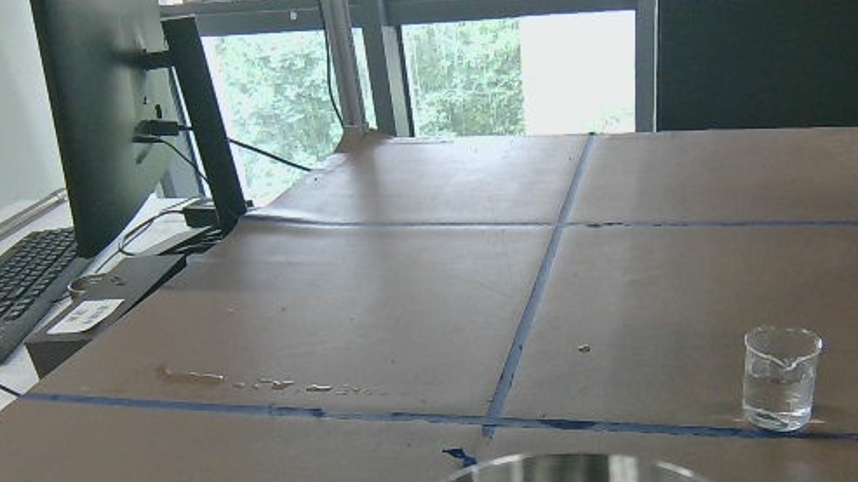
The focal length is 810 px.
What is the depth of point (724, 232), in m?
0.871
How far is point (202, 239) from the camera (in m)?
1.128
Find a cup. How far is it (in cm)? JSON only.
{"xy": [780, 355], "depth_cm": 56.1}
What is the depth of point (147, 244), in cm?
123.2
